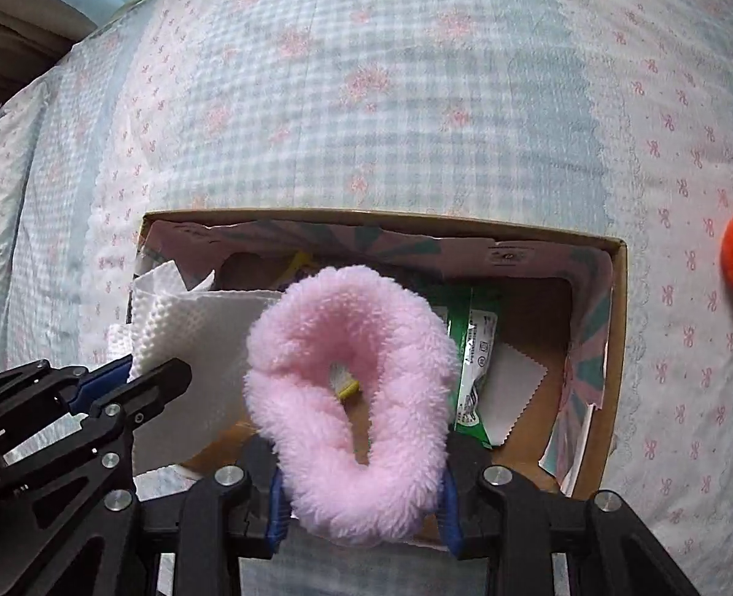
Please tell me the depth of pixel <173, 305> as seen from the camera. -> 152 millimetres
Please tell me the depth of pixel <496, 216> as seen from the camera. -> 270 millimetres
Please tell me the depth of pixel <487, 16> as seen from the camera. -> 275 millimetres
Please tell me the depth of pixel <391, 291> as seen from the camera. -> 100 millimetres
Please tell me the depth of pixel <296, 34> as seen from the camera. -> 335 millimetres
